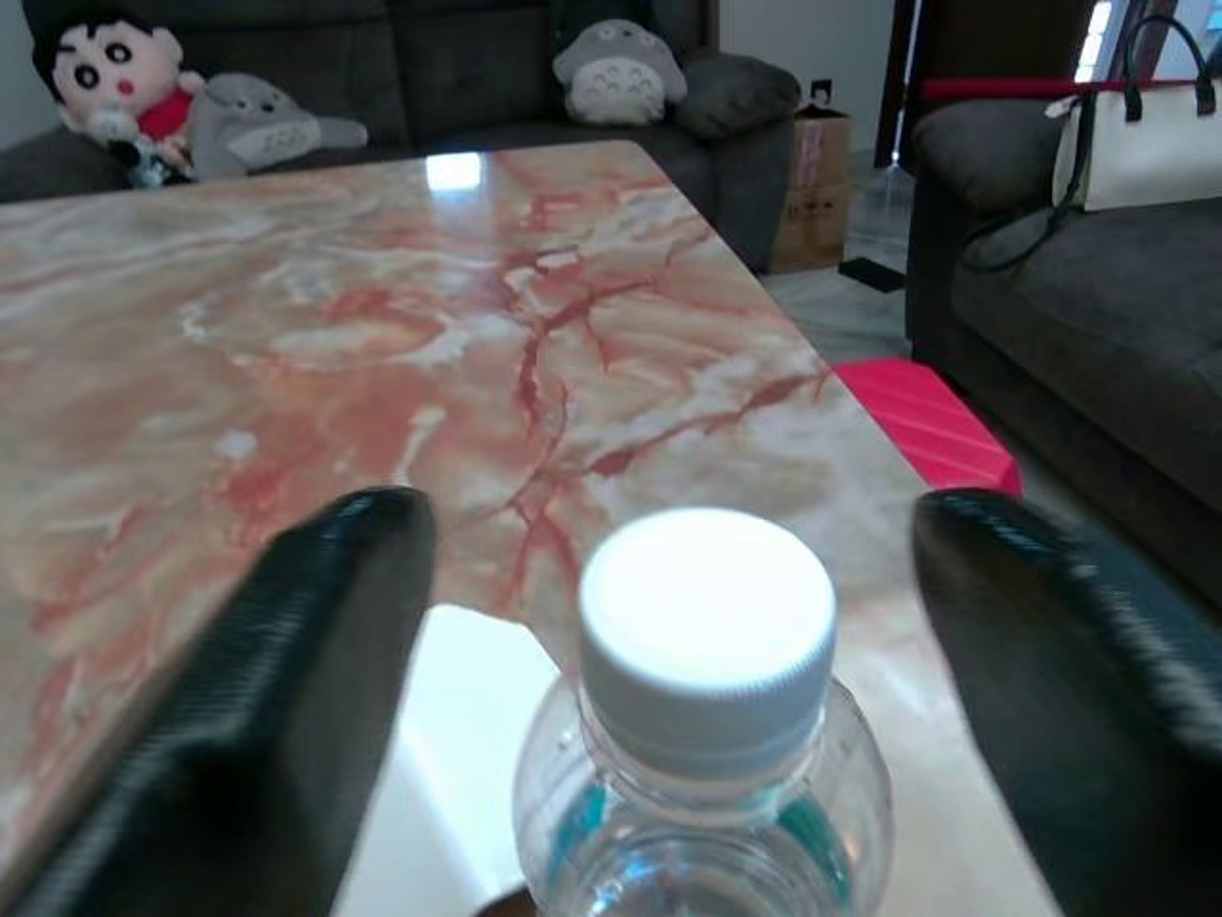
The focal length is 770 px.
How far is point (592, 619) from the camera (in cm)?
7.9
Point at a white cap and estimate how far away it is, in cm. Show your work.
Position in the image: (707, 602)
Edges: (708, 509), (708, 778)
Size in pixels = 778 − 509 = 269 px
True size ≈ 3.0 cm
Distance from the camera = focal length × true size ÷ size in pixels = 770 × 3.0 ÷ 269 = 8.6 cm
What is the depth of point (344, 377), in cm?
38.9
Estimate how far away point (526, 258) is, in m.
0.506
